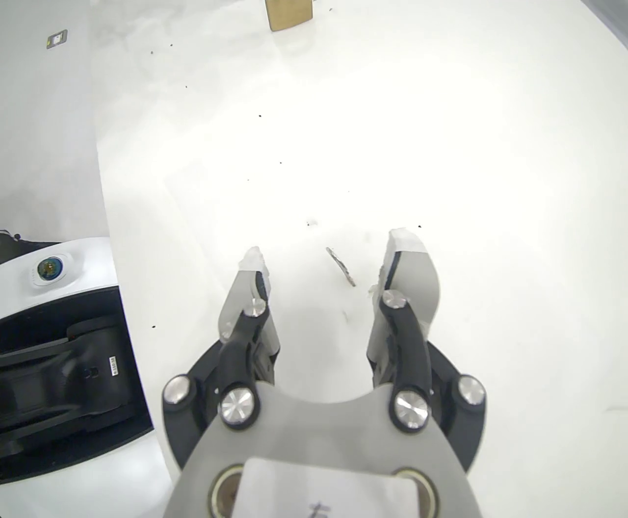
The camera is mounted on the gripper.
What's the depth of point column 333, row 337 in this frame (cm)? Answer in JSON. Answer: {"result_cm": 14.9}
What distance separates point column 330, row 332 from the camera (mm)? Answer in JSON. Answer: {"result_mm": 150}
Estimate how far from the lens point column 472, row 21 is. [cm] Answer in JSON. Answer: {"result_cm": 22.4}
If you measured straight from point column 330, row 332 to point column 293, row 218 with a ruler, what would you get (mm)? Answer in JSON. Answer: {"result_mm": 81}
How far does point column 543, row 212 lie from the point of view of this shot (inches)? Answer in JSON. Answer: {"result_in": 6.6}
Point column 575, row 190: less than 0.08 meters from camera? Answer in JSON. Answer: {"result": false}
